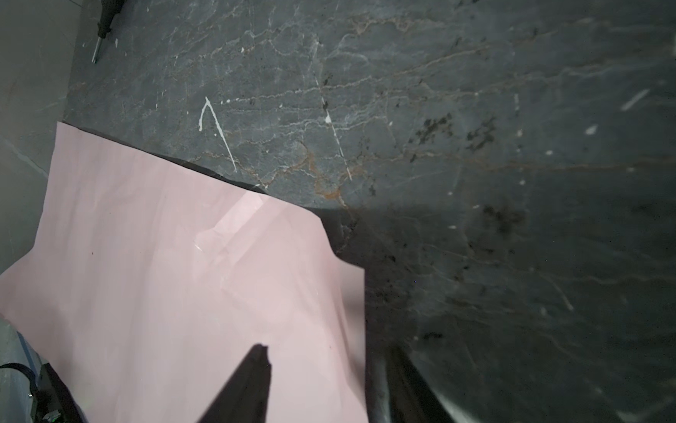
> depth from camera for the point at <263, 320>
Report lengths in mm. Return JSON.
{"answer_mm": 159}
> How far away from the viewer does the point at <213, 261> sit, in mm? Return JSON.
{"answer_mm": 183}
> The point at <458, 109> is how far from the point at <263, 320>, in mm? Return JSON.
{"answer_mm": 150}
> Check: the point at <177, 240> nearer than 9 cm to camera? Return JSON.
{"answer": false}
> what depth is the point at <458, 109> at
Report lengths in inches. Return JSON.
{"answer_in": 4}
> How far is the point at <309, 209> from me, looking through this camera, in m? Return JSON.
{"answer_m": 0.15}
